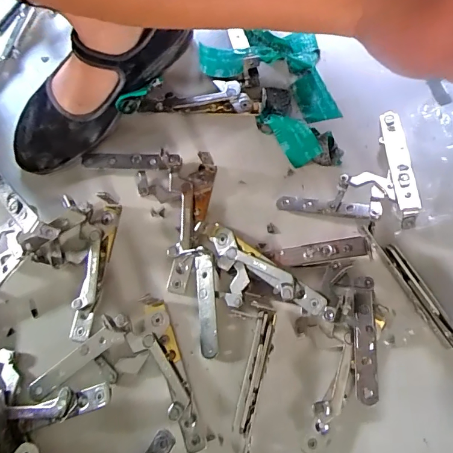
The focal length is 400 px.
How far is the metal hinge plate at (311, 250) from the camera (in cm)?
39.1
